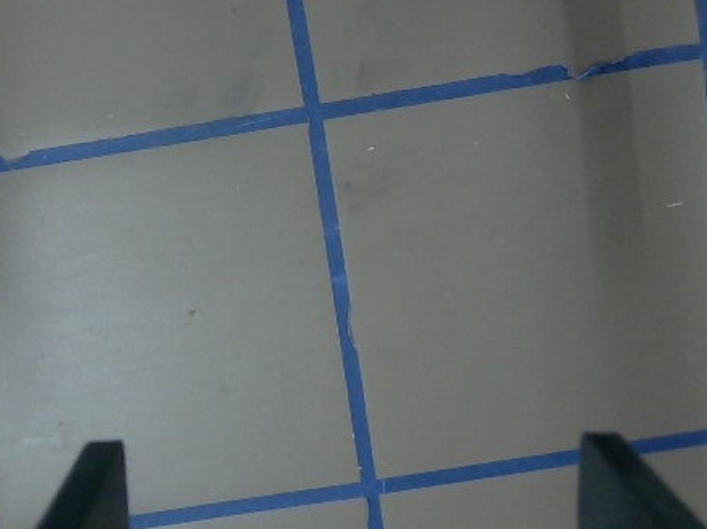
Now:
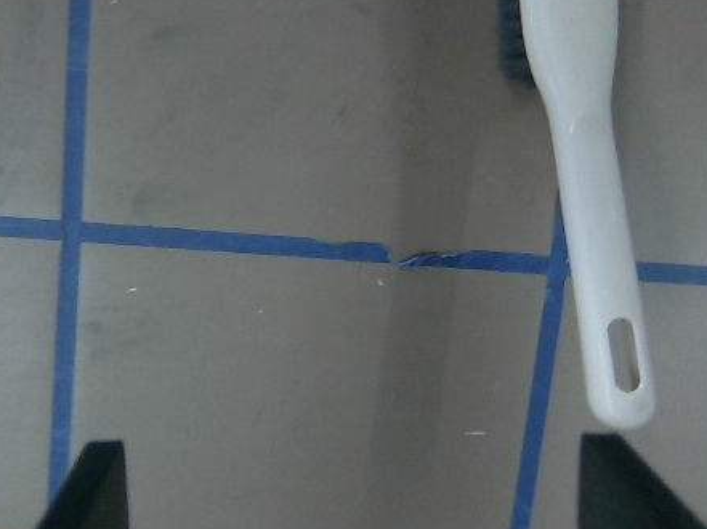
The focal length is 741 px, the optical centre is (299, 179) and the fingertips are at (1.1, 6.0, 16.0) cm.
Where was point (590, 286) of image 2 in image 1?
out of view
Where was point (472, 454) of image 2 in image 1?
[677, 223]
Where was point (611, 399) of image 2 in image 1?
out of view
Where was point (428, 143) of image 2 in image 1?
out of view
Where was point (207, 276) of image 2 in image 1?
[427, 124]
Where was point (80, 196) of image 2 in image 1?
[315, 83]
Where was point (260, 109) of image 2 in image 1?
out of view
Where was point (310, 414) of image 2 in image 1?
[535, 219]
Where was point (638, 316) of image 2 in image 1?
out of view
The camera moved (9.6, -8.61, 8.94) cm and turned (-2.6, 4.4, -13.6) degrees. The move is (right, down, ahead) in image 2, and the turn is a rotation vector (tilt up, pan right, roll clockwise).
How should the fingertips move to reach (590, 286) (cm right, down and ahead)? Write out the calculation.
In image 1: out of view, so can't triangulate
Depth ≈ 28.9 cm
Right of the camera = (x - centre x) * depth / focal length = (590 - 299) * 28.9 / 741 = 11.3 cm
Down from the camera = (y - centre y) * depth / focal length = (286 - 179) * 28.9 / 741 = 4.2 cm
Offset = (right, down, depth) - fingertips = (11.3, 4.2, 28.9) - (1.1, 6.0, 16.0) = (10.2, -1.8, 12.9) cm
Between the fingers? no
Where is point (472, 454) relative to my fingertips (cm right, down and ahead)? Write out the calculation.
In image 1: (677, 223)
Lens distortion: small
Without the rotation = (677, 223) rotated by (2.6, -4.4, 13.6) degrees = (591, 266)
Shift in y = 266 - 454 = -188 px
Pixels from centre = 266 - 179 = 87 px
Depth = (focal length * move down - pixels from centre * move ahead) / shift = (741 * (-8.61) - 87 * 8.94) / (-188) = (-6380.01 - 777.78) / (-188) = -7157.79 / (-188) = 38.1 cm
Right of the camera = (x - centre x) * depth / focal length = (472 - 299) * 38.1 / 741 = 8.9 cm
Down from the camera = (y - centre y) * depth / focal length = (454 - 179) * 38.1 / 741 = 14.1 cm
Offset = (right, down, depth) - fingertips = (8.9, 14.1, 38.1) - (1.1, 6.0, 16.0) = (7.8, 8.1, 22.1) cm
Between the fingers? no
